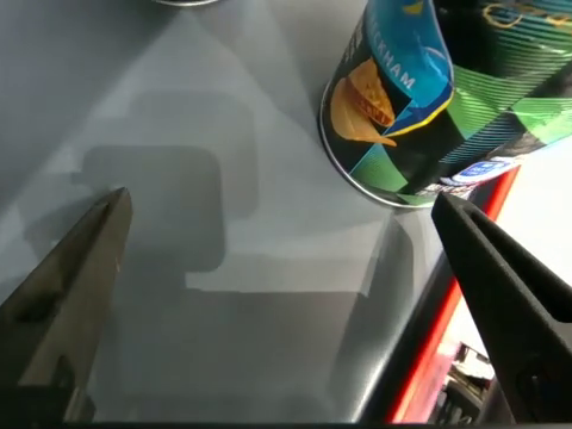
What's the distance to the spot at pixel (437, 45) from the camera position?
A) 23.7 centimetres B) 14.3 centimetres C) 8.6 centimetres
C
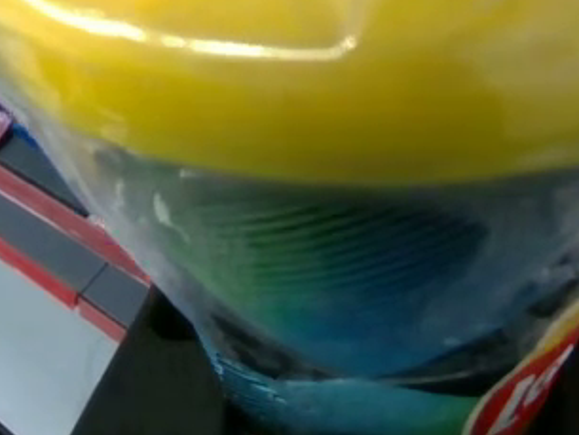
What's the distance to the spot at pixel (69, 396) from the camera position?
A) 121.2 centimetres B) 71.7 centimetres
A
